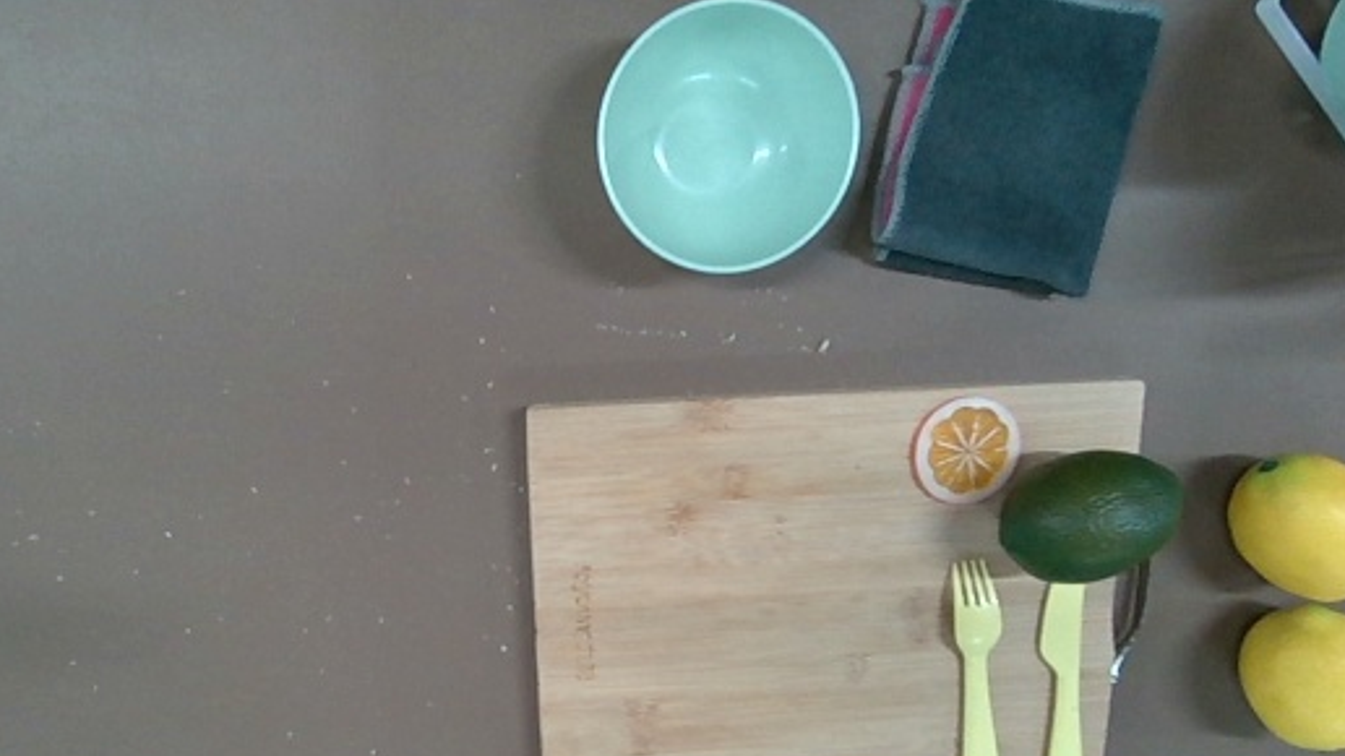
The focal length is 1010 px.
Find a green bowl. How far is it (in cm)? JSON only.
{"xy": [728, 131], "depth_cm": 49.7}
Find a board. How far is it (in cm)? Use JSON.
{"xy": [778, 606], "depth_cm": 55.9}
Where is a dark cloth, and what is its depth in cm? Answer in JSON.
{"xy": [1023, 121], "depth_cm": 49.4}
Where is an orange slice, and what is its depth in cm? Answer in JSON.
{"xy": [963, 452], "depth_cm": 53.4}
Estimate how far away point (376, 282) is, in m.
0.525
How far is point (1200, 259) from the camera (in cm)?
52.8
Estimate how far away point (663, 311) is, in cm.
53.1
